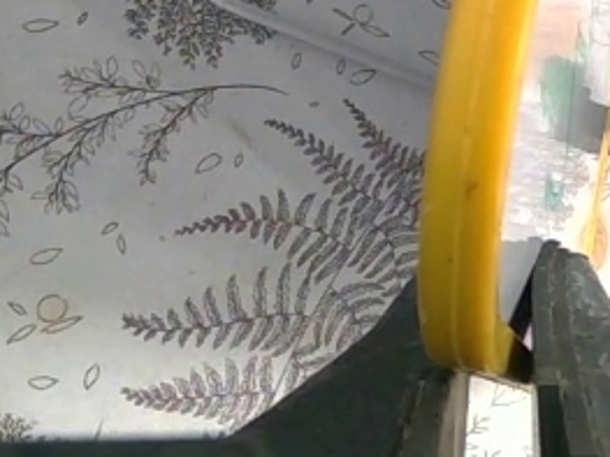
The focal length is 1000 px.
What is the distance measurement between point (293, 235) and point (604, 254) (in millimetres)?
128

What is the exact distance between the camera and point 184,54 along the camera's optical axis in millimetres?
305

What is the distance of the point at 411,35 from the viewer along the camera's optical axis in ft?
1.107

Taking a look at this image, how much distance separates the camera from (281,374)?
1.036 feet

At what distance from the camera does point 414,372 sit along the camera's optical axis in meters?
0.096

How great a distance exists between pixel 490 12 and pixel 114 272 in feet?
0.745

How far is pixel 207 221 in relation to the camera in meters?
0.307

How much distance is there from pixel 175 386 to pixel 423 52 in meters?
0.134

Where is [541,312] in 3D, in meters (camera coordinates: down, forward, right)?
(0.009, 0.109, 0.026)

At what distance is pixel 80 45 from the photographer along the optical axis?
0.961 feet

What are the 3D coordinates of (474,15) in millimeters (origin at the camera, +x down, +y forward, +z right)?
(-18, 82, 14)

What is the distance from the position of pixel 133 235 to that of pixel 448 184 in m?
0.220

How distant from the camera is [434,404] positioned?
0.293 ft

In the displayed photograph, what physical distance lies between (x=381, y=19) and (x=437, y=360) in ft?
0.815

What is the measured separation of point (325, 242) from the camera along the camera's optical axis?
323 mm

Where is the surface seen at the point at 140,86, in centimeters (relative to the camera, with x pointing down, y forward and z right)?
(-4.1, 30.0, -4.5)

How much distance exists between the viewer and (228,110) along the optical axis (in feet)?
1.020
